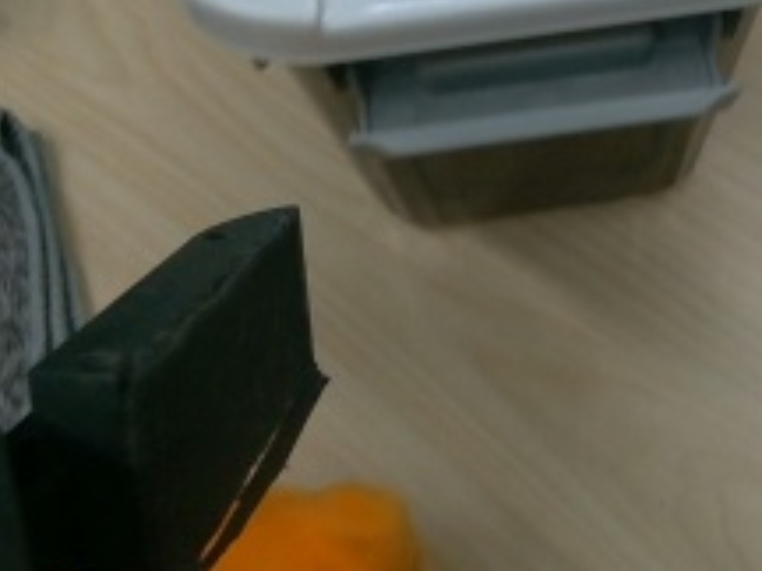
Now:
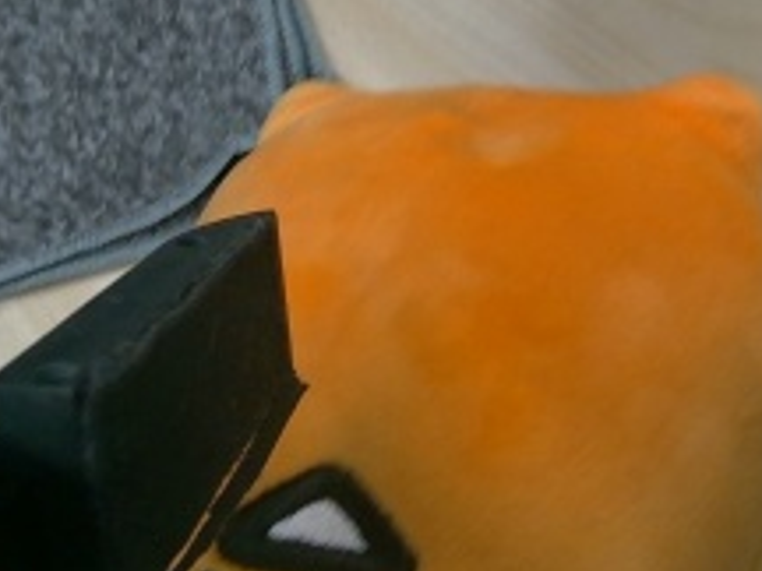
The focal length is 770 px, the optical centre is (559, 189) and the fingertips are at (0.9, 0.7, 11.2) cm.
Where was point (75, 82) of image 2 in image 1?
out of view
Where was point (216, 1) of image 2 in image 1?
out of view
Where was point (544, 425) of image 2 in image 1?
out of view
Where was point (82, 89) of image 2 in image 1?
out of view
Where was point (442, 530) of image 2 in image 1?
out of view
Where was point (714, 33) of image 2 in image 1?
[477, 313]
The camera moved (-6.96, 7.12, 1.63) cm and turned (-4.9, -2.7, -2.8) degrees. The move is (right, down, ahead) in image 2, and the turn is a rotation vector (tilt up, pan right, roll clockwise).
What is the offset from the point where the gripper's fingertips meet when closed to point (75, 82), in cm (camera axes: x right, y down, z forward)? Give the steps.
Match in image 1: out of view, so can't triangulate
Depth by eye ≈ 24.6 cm
Right of the camera ≈ -15.6 cm
Down from the camera ≈ -3.5 cm
Offset = (right, down, depth) - fingertips = (-15.6, -3.5, 24.6) - (0.9, 0.7, 11.2) = (-16.5, -4.2, 13.4) cm
Between the fingers? no
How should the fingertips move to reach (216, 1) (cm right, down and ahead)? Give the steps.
Match in image 1: out of view, so can't triangulate
Depth by eye ≈ 25.5 cm
Right of the camera = (x - centre x) · depth / focal length = (216 - 559) · 25.5 / 770 = -11.4 cm
Down from the camera = (y - centre y) · depth / focal length = (1 - 189) · 25.5 / 770 = -6.2 cm
Offset = (right, down, depth) - fingertips = (-11.4, -6.2, 25.5) - (0.9, 0.7, 11.2) = (-12.3, -6.9, 14.3) cm
Between the fingers? no
